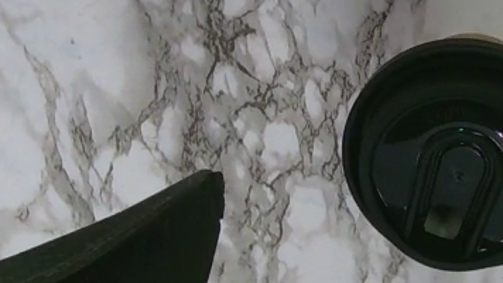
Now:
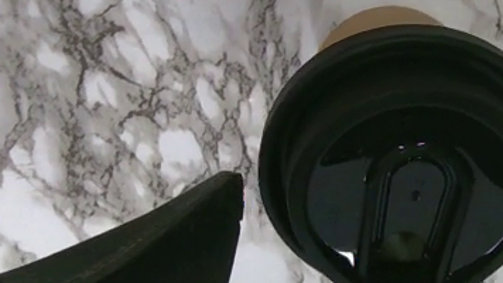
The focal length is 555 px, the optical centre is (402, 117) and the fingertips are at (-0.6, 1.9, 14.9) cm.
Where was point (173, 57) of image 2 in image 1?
[290, 59]
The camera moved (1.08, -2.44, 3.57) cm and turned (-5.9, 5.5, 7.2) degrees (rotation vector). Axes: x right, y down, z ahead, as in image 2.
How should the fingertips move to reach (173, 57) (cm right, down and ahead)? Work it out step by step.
Same point in image 1: (290, 59)
Lens distortion: small
Without the rotation = (290, 59) rotated by (5.9, -5.5, -7.2) degrees = (221, 17)
Parallax in x = 221 - 173 = 48 px
Pixels from centre = 221 - 402 = -181 px
Depth = (focal length * move right - pixels from centre * move ahead) / parallax = (555 * 1.08 - (-181) * 3.57) / 48 = (599.4 - (-646.17)) / 48 = 1245.57 / 48 = 25.9 cm
Right of the camera = (x - centre x) * depth / focal length = (173 - 402) * 25.9 / 555 = -10.7 cm
Down from the camera = (y - centre y) * depth / focal length = (57 - 117) * 25.9 / 555 = -2.8 cm
From the fingertips = (right, down, depth) - fingertips = (-10.7, -2.8, 25.9) - (-0.6, 1.9, 14.9) = (-10.1, -4.7, 11.0) cm
Would the fingertips close on that exact spot? no
